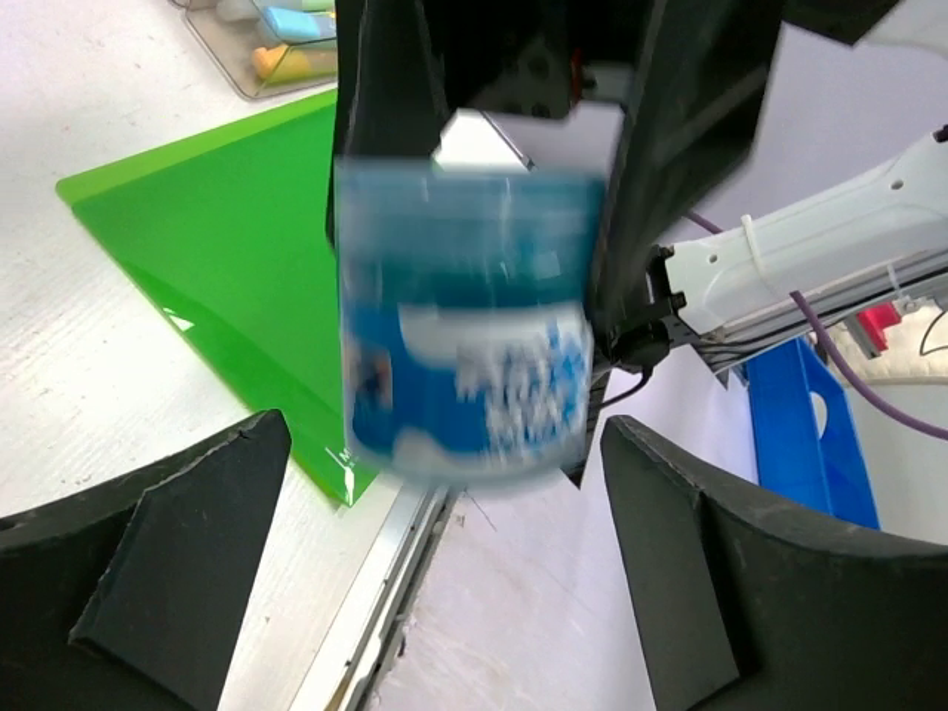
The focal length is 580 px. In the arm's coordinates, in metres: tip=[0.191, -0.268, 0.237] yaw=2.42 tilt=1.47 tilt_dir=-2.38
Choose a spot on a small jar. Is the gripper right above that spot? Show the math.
Small jar: pixel (467, 348)
Going straight down, the gripper lands at: (442, 426)
Offset right in the picture: about -0.019 m (as if seen from straight overhead; perspective puts the point's pixel right of the landing spot)
Offset up in the picture: about 0.001 m
Picture right, in the arm's axes = (cos(yaw), sin(yaw)) = (cos(2.42), sin(2.42)) = (-0.751, 0.661)
Picture up, in the arm's axes = (-sin(yaw), cos(yaw)) = (-0.661, -0.751)
Move = offset right * picture right + offset up * picture up = -0.019 * (-0.751, 0.661) + 0.001 * (-0.661, -0.751) = (0.014, -0.013) m
New position = tip + move = (0.191, -0.268) + (0.014, -0.013) = (0.205, -0.281) m
Length of the move = sqrt(0.014^2 + (-0.013)^2) = 0.019 m
Lined up (within 0.02 m)? 0.019 < 0.02, so yes
